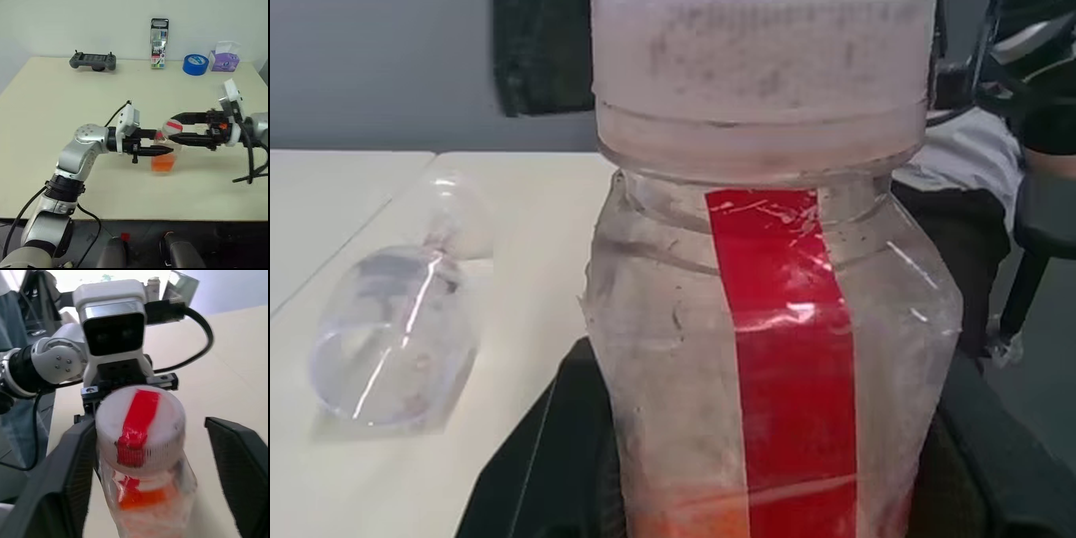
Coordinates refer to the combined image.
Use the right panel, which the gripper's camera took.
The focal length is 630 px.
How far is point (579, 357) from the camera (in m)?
0.076
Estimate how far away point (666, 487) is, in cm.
6.6
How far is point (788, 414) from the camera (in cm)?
6.0
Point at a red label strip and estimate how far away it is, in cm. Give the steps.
Pixel: (783, 379)
Endpoints: (744, 430), (855, 418)
Apparent span = sqrt((855 - 744)**2 + (430 - 418)**2) = 112 px
Physical span ~ 1.1 cm
Distance from the camera = focal length * physical span / apparent span = 630 * 1.1 / 112 = 6.2 cm
